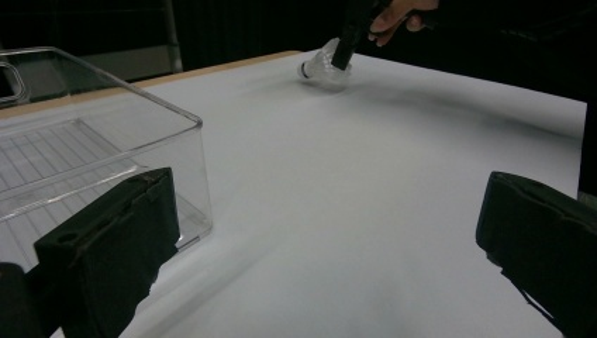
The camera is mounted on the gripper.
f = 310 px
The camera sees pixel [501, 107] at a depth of 18 inches.
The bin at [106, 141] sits 12 inches from the camera.
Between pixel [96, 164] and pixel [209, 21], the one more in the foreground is pixel [96, 164].
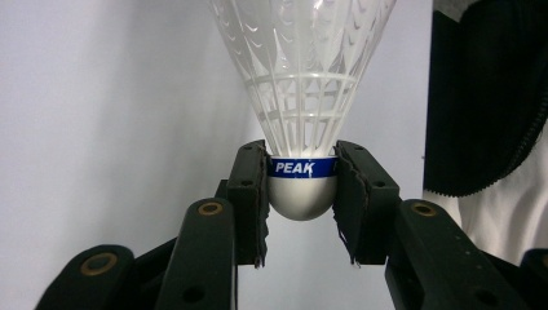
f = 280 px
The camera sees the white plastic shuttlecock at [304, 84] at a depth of 3 inches.
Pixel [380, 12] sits 3 inches from the camera.
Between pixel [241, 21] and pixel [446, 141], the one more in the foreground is pixel [241, 21].
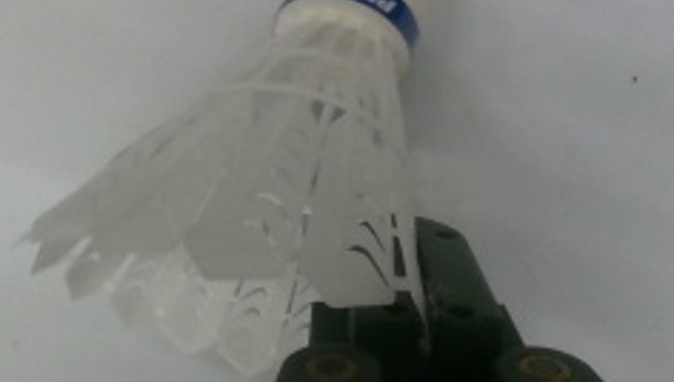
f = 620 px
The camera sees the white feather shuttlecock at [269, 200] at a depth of 3 inches.
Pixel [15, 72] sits 5 inches from the camera.
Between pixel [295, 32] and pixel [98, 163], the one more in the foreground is pixel [295, 32].
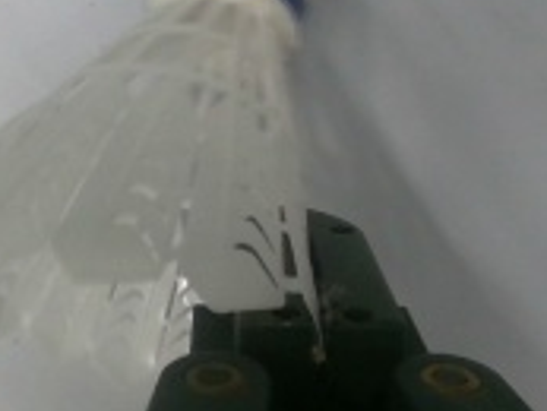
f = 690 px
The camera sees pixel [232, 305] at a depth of 3 inches.
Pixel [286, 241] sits 3 inches from the camera.
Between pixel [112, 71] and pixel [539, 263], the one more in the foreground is pixel [112, 71].
